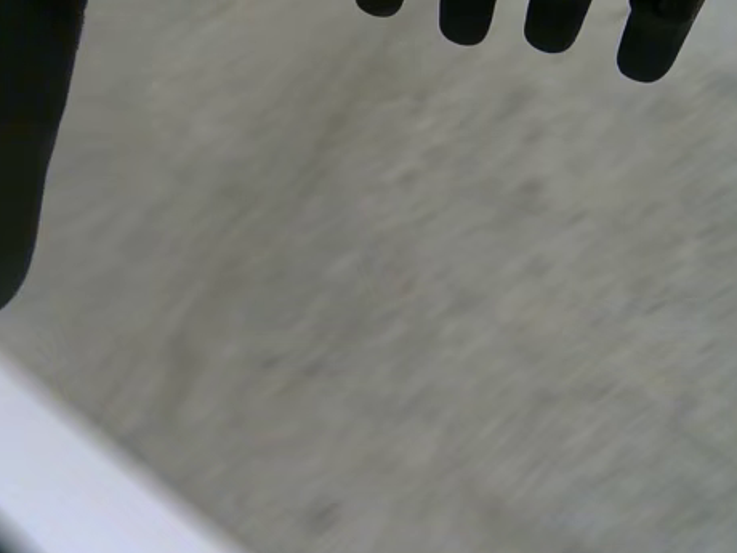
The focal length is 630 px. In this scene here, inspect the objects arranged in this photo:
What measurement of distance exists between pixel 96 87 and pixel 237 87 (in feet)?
0.478

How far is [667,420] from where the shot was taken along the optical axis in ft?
1.675

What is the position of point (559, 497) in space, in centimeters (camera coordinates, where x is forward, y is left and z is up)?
(51.6, -15.5, -17.9)

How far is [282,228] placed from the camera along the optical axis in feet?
1.868

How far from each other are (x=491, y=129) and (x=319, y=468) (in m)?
0.330

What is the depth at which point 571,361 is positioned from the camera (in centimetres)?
52.5

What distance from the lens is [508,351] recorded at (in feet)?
1.747

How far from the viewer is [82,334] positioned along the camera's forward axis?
1.921 feet

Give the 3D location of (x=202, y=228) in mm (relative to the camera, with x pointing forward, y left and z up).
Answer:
(580, 153, 45)

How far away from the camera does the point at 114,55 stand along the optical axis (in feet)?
2.003

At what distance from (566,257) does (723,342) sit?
13.9 cm

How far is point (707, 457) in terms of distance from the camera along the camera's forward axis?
0.504m

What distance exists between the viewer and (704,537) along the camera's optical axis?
49.9 centimetres

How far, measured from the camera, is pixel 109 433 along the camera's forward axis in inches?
22.54

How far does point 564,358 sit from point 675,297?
102 mm

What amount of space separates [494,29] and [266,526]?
18.94 inches

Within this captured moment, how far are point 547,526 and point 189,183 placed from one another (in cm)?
43.1

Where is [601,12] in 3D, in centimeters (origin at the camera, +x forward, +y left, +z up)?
(55.1, -20.4, 23.1)
